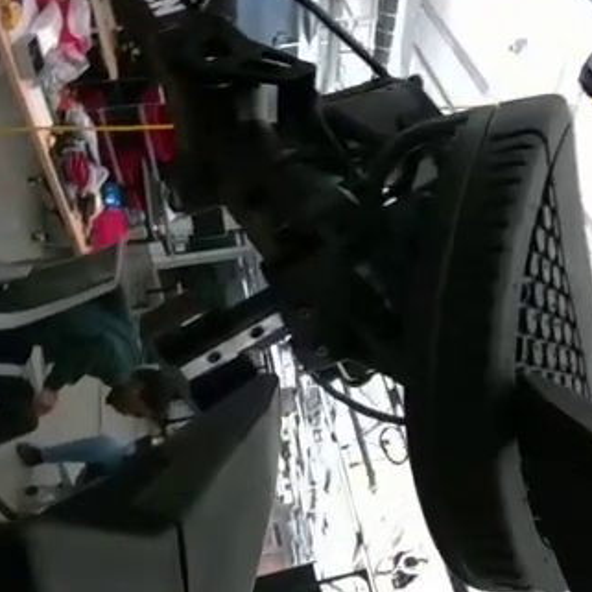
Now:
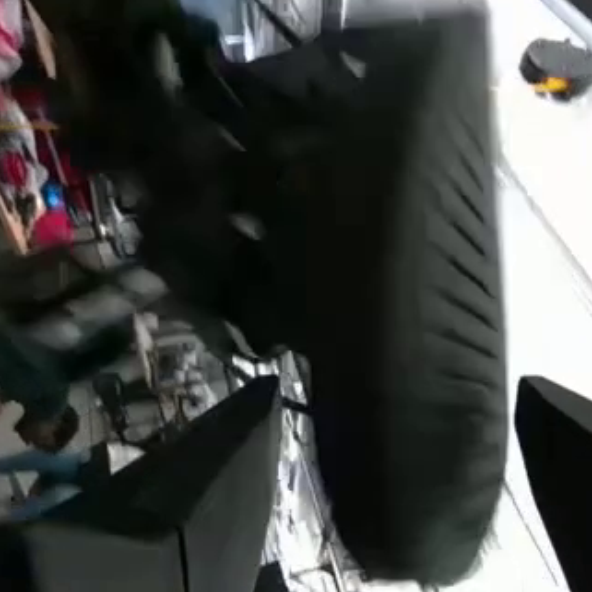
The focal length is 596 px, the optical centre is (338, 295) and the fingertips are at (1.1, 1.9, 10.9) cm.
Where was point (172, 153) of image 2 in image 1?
[279, 196]
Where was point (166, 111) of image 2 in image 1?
[267, 151]
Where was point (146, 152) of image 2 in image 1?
[259, 195]
